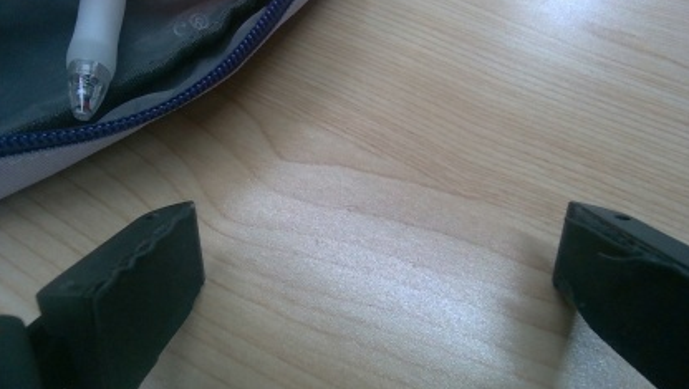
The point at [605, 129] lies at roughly 0.116 m from the camera.
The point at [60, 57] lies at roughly 0.120 m from the camera.
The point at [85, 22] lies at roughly 0.105 m from the camera.
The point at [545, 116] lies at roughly 0.119 m from the camera.
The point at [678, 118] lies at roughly 0.118 m from the camera.
